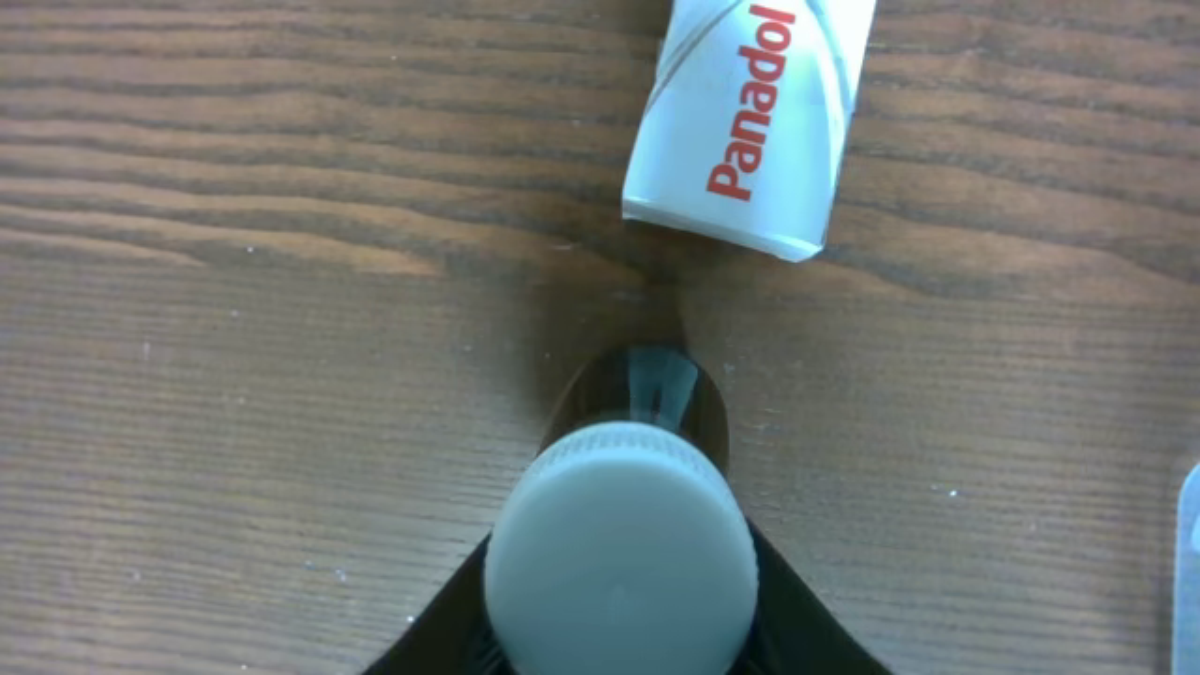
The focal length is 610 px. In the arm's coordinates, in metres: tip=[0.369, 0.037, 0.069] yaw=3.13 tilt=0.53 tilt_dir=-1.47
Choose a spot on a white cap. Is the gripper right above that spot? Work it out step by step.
White cap: pixel (619, 563)
Going straight down, the gripper lands at: (598, 554)
Gap right in the image ≈ 0.005 m
Gap up in the image ≈ 0.009 m
Image right, in the arm's axes = (cos(yaw), sin(yaw)) = (cos(3.13), sin(3.13)) = (-1.000, 0.012)
Image up, in the arm's axes = (-sin(yaw), cos(yaw)) = (-0.012, -1.000)
Move = gap right × image right + gap up × image up = 0.005 × (-1.000, 0.012) + 0.009 × (-0.012, -1.000) = (-0.005, -0.009) m
Target = tip + move = (0.369, 0.037) + (-0.005, -0.009) = (0.364, 0.028) m
Length of the move = √((-0.005)² + (-0.009)²) = 0.010 m
Lined up (within 0.02 m)? 0.010 < 0.02, so yes
